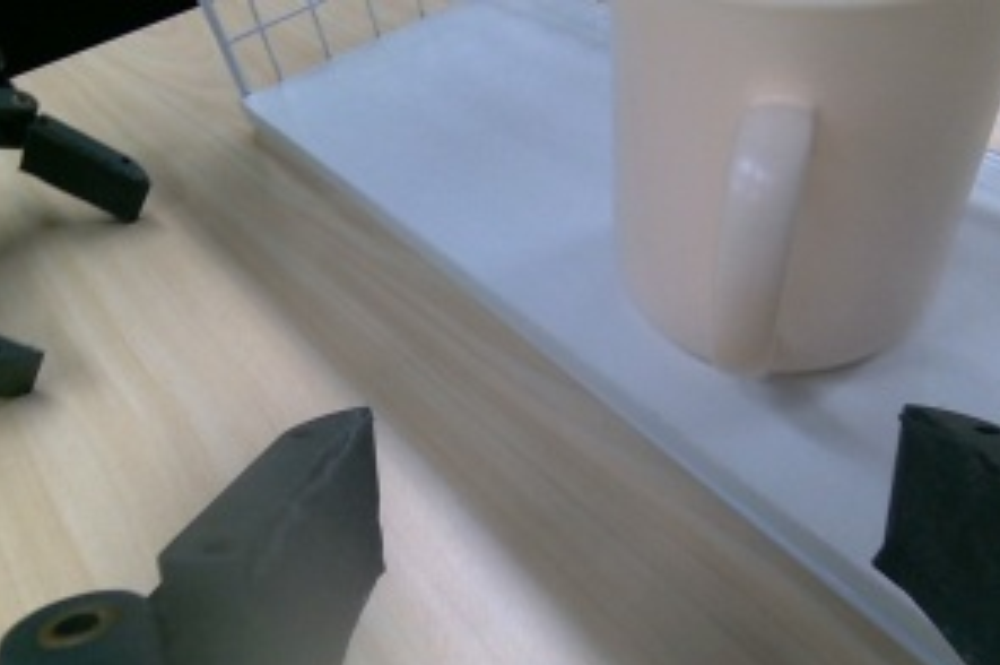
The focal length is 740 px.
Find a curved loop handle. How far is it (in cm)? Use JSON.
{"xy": [777, 127], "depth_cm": 13.0}
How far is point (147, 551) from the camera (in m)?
0.187
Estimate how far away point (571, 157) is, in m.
0.260
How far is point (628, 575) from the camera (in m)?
0.171
